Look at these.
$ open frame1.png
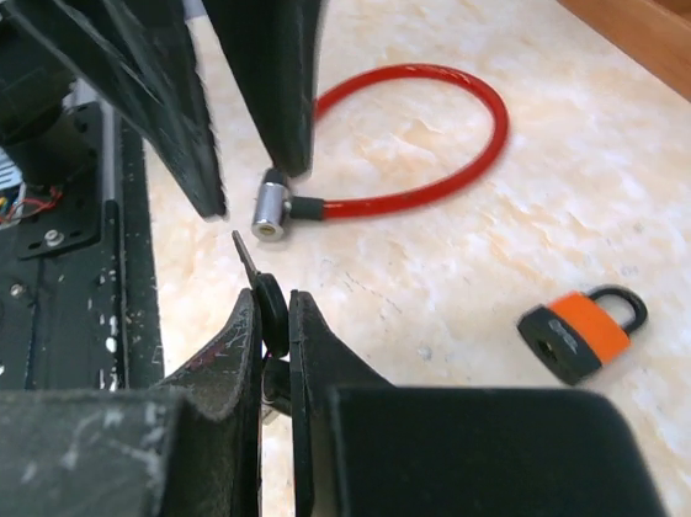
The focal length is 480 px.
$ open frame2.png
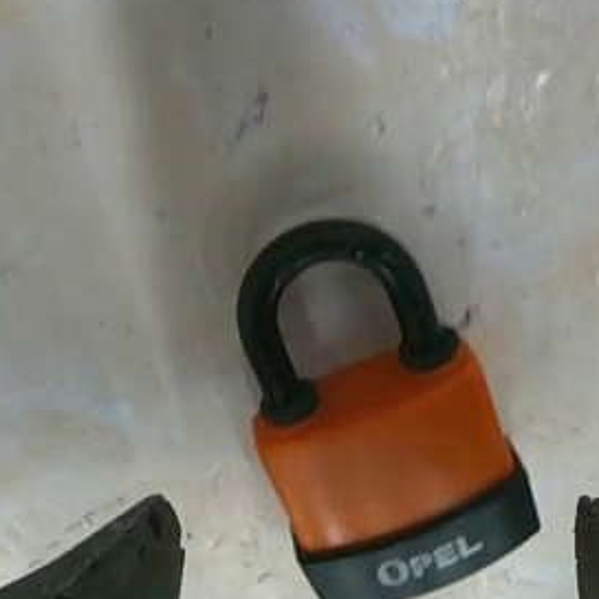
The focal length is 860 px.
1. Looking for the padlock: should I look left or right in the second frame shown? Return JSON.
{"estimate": "right"}
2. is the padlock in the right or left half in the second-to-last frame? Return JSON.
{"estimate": "right"}
